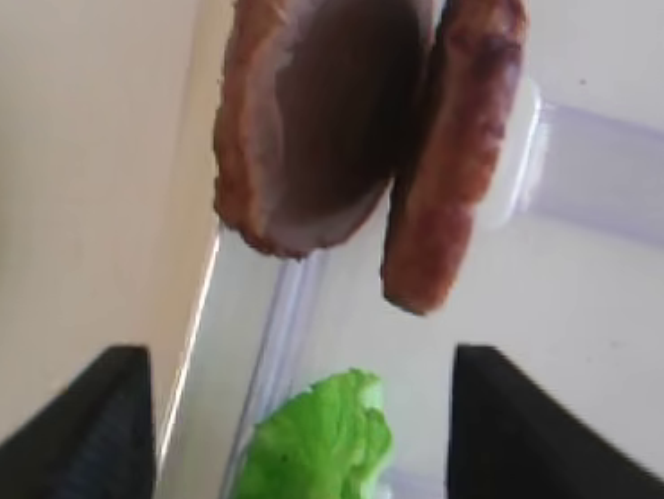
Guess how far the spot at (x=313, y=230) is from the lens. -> 22.9 centimeters
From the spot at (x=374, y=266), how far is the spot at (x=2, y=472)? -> 20.1 centimeters
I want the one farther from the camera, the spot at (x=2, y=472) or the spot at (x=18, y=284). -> the spot at (x=18, y=284)
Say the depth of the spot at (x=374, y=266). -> 27.9 centimeters
